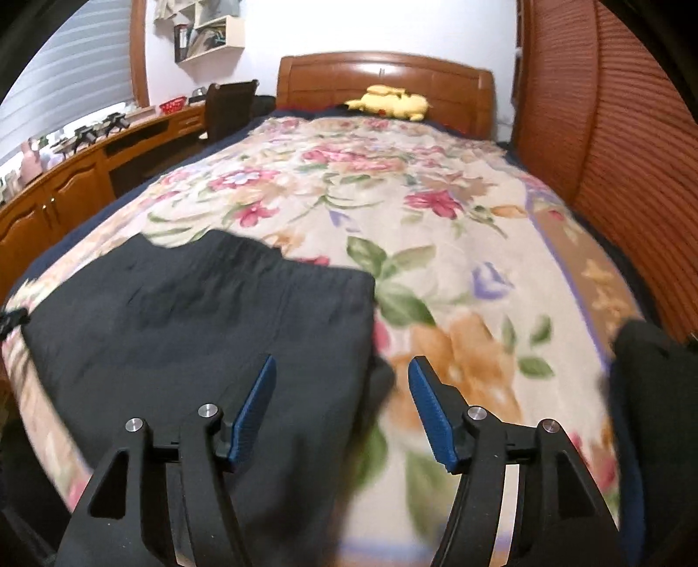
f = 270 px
From the surface at (425, 141) to the surface at (221, 80) it is 177.4 centimetres.
The camera sees the surface at (221, 80) at a depth of 153.4 centimetres.
From the viewpoint of this photo, the surface at (324, 271) is 31.1 centimetres away.
The surface at (260, 476) sits 14.2 centimetres from the camera.
Between the surface at (406, 183) and the surface at (564, 237), the one that lies farther from the camera is the surface at (406, 183).
The distance from the surface at (260, 476) to the surface at (324, 271) is 22.5 centimetres.
